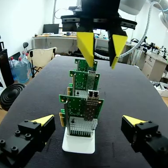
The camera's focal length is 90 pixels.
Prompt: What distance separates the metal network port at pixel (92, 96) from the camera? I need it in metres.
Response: I'd say 0.125 m.

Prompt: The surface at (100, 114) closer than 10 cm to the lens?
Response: No.

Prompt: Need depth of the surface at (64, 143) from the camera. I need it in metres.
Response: 0.191 m from the camera.

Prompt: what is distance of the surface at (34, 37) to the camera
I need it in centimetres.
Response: About 217.8 cm from the camera.

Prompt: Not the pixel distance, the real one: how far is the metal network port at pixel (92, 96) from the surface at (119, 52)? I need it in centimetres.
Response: ~7.2 cm

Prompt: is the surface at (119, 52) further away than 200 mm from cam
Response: No.

